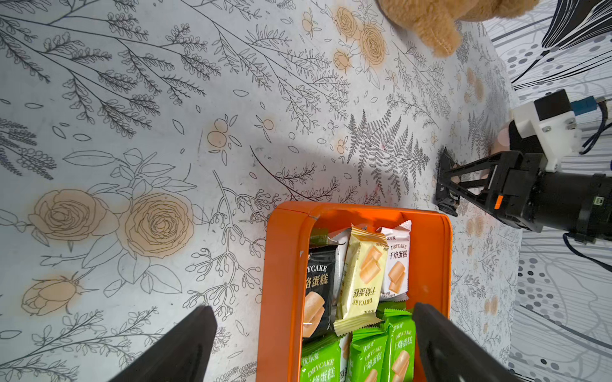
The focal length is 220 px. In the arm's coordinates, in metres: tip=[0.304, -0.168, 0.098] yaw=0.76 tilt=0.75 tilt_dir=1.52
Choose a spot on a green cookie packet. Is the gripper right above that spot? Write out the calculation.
Green cookie packet: pixel (398, 325)
Going straight down, the gripper lands at: (245, 262)
Error right in the picture ≈ 0.145 m
Error up in the picture ≈ -0.075 m
Picture right, in the arm's axes = (cos(yaw), sin(yaw)) = (cos(0.76), sin(0.76)) = (0.725, 0.689)
Picture up, in the arm's axes = (-sin(yaw), cos(yaw)) = (-0.689, 0.725)
Move = error right · picture right + error up · picture up = 0.145 · (0.725, 0.689) + (-0.075) · (-0.689, 0.725) = (0.157, 0.046) m
Target = tip + move = (0.304, -0.168) + (0.157, 0.046) = (0.461, -0.122) m
Distance to move = √(0.157² + 0.046²) = 0.164 m
Lined up (within 0.02 m)? 0.164 ≥ 0.02, so no
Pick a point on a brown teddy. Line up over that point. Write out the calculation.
Brown teddy: pixel (426, 16)
Going straight down, the gripper lands at: (245, 262)
Error right in the picture ≈ 0.161 m
Error up in the picture ≈ 0.218 m
Picture right, in the arm's axes = (cos(yaw), sin(yaw)) = (cos(0.76), sin(0.76)) = (0.725, 0.689)
Picture up, in the arm's axes = (-sin(yaw), cos(yaw)) = (-0.689, 0.725)
Move = error right · picture right + error up · picture up = 0.161 · (0.725, 0.689) + 0.218 · (-0.689, 0.725) = (-0.033, 0.269) m
Target = tip + move = (0.304, -0.168) + (-0.033, 0.269) = (0.271, 0.101) m
Distance to move = √((-0.033)² + 0.269²) = 0.271 m
Already lined up (within 0.02 m)? 0.271 ≥ 0.02, so no
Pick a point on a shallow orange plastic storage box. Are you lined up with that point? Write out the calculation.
Shallow orange plastic storage box: pixel (432, 259)
Going straight down, the gripper lands at: (245, 262)
Error right in the picture ≈ 0.197 m
Error up in the picture ≈ -0.018 m
Picture right, in the arm's axes = (cos(yaw), sin(yaw)) = (cos(0.76), sin(0.76)) = (0.725, 0.689)
Picture up, in the arm's axes = (-sin(yaw), cos(yaw)) = (-0.689, 0.725)
Move = error right · picture right + error up · picture up = 0.197 · (0.725, 0.689) + (-0.018) · (-0.689, 0.725) = (0.155, 0.123) m
Target = tip + move = (0.304, -0.168) + (0.155, 0.123) = (0.459, -0.045) m
Distance to move = √(0.155² + 0.123²) = 0.198 m
Lined up (within 0.02 m)? 0.198 ≥ 0.02, so no
